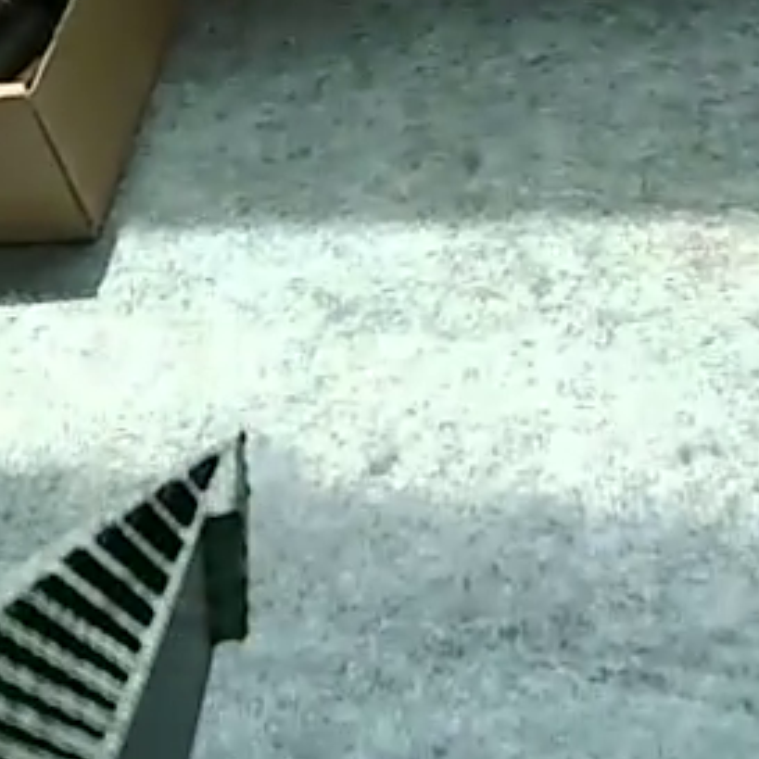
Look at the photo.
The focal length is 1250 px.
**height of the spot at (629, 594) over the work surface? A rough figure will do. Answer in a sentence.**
Measured up from the work surface, the spot at (629, 594) is at 0.00 m.

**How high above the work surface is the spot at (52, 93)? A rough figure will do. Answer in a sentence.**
Relative to the work surface, the height of the spot at (52, 93) is 0.04 m.

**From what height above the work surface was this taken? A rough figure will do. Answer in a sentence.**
The lens's height over the work surface is 0.21 m.

